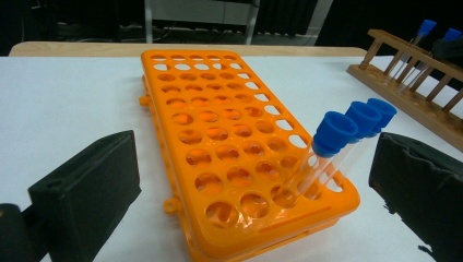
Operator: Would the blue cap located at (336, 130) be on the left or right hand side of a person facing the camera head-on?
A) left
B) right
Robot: A
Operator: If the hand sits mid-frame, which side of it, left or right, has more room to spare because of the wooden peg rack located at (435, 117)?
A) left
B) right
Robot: A
